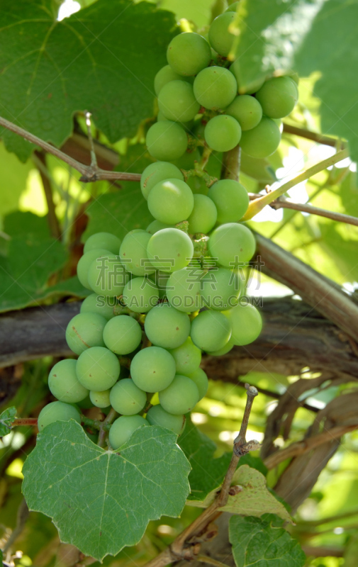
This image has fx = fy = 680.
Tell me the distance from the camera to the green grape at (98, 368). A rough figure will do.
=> around 0.24 meters
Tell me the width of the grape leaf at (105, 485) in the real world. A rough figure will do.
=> around 0.06 meters
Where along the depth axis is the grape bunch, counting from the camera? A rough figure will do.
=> around 0.24 meters
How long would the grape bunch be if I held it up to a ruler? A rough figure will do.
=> around 0.17 meters
